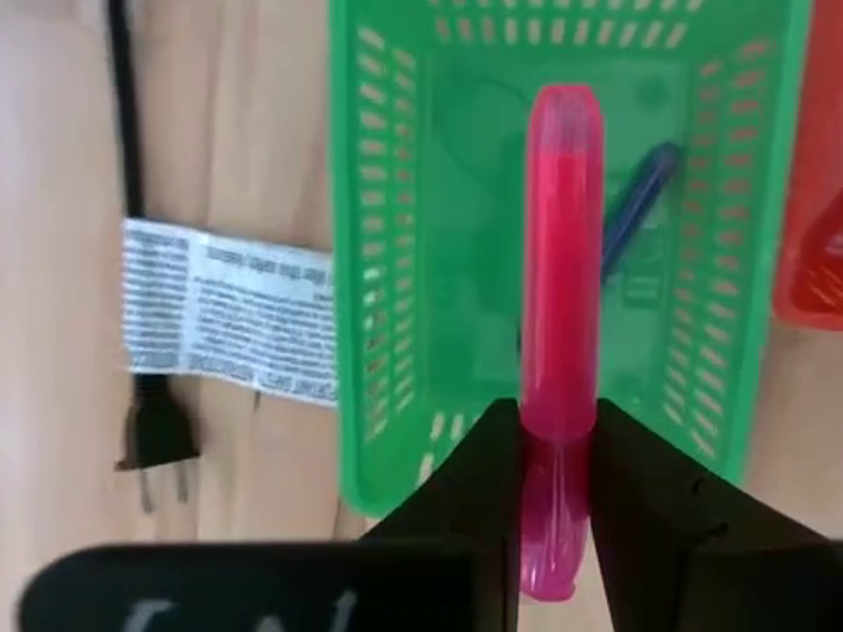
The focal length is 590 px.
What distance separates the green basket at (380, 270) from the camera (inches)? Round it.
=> 7 in.
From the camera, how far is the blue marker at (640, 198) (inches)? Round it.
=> 8 in.
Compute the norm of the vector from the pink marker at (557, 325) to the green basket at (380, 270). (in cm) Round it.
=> 10 cm.
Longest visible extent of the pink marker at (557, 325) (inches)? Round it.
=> 3 in.
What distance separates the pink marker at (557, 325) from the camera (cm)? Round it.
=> 9 cm.
